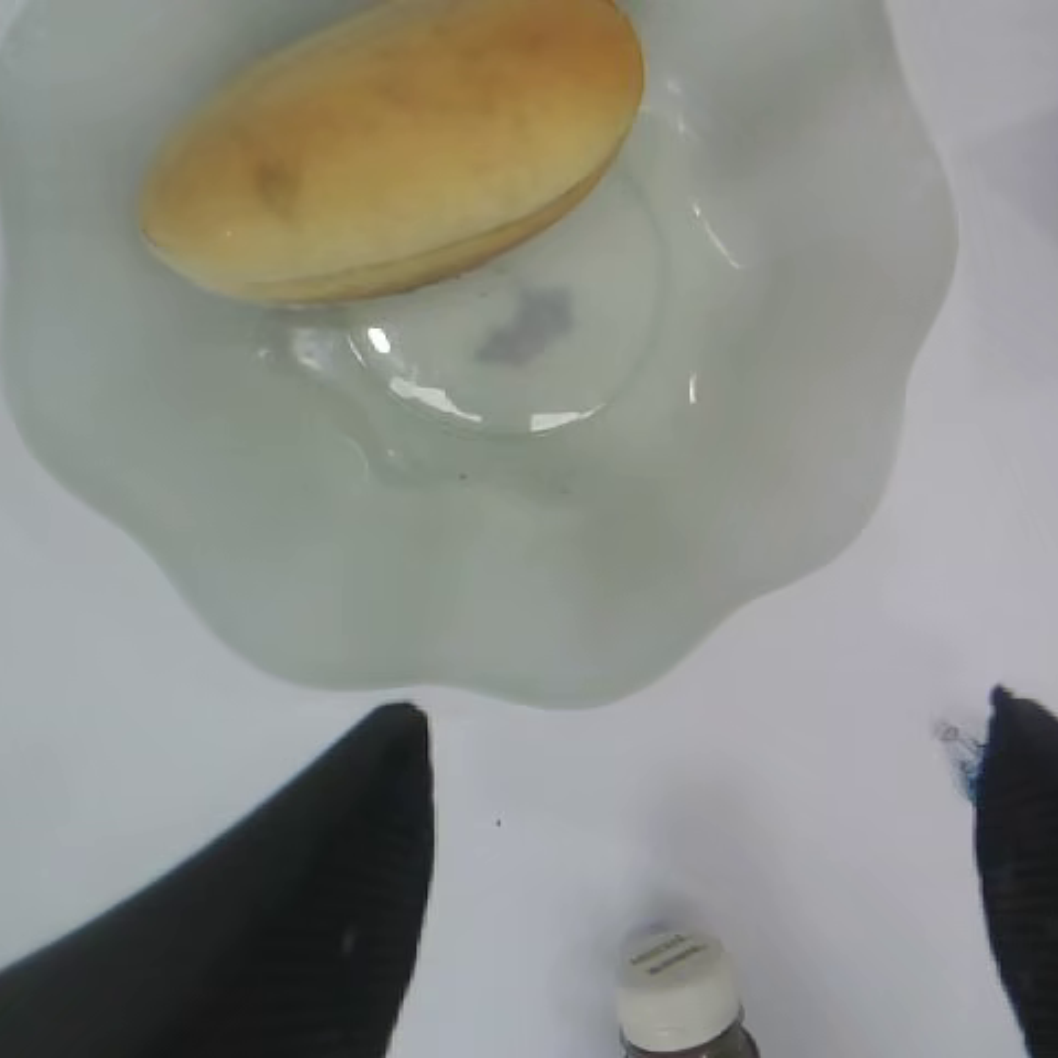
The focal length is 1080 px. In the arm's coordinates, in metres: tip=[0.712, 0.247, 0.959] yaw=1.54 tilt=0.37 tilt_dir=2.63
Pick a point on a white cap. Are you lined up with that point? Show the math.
White cap: at (677, 992)
Where the gripper would land: (588, 581)
Offset right in the image ≈ 0.022 m
Offset up in the image ≈ -0.102 m
Image right, in the arm's axes = (cos(yaw), sin(yaw)) = (cos(1.54), sin(1.54)) = (0.031, 1.000)
Image up, in the arm's axes = (-sin(yaw), cos(yaw)) = (-1.000, 0.031)
Move = offset right × image right + offset up × image up = 0.022 × (0.031, 1.000) + (-0.102) × (-1.000, 0.031) = (0.103, 0.019) m
Target = tip + move = (0.712, 0.247) + (0.103, 0.019) = (0.815, 0.266) m
Distance to move = √(0.103² + 0.019²) = 0.105 m
Lined up (within 0.02 m)? 0.105 ≥ 0.02, so no
